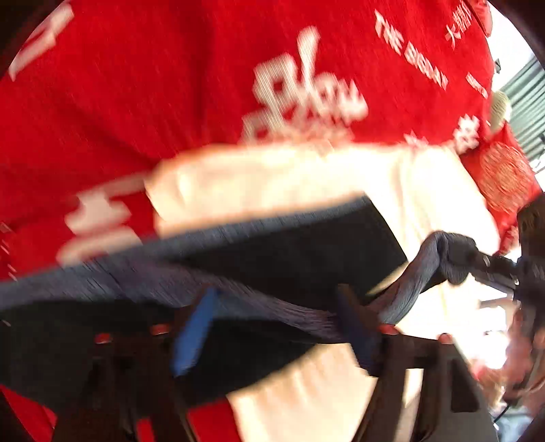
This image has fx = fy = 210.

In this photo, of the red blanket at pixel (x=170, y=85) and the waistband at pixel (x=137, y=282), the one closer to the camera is the red blanket.
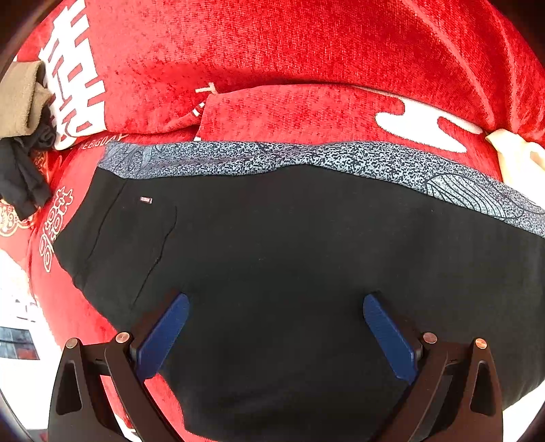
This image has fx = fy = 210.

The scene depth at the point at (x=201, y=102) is 22.8 cm.
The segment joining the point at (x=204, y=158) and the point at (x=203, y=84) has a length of 12.5 cm.
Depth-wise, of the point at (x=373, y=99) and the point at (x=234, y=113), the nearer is the point at (x=373, y=99).
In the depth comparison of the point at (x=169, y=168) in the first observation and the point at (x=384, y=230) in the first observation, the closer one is the point at (x=169, y=168) in the first observation.
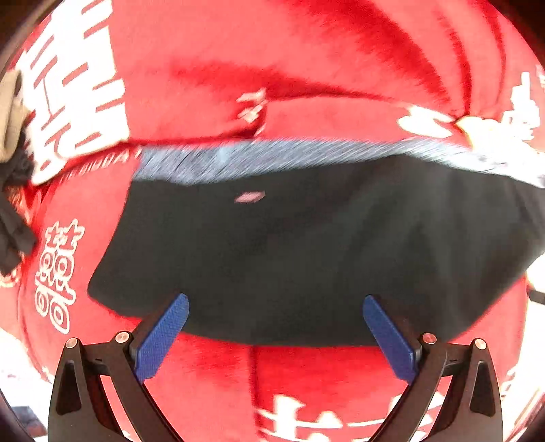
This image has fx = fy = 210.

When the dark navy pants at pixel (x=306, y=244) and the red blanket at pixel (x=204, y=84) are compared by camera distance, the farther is the red blanket.
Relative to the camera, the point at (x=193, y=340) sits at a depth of 16.1 cm.
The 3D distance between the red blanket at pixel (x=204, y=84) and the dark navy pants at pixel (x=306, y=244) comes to 24.7 cm.
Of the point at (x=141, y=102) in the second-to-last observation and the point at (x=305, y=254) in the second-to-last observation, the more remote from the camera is the point at (x=141, y=102) in the second-to-last observation.
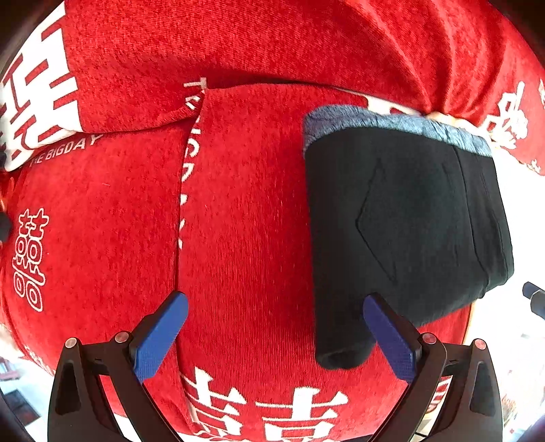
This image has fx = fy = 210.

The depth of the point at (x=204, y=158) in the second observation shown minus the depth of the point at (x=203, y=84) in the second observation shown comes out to -3.2 cm.
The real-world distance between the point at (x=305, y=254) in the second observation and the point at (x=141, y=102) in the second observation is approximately 30.3 cm.
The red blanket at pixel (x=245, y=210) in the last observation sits 22.1 cm from the camera.
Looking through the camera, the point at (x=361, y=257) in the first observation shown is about 26.9 cm away.
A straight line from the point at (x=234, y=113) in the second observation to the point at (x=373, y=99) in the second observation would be 14.3 cm long.
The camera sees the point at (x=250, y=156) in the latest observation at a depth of 22.6 cm.
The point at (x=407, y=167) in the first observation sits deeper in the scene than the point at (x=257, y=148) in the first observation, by 15.6 cm.
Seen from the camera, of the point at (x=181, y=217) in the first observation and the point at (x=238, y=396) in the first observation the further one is the point at (x=181, y=217) in the first observation.
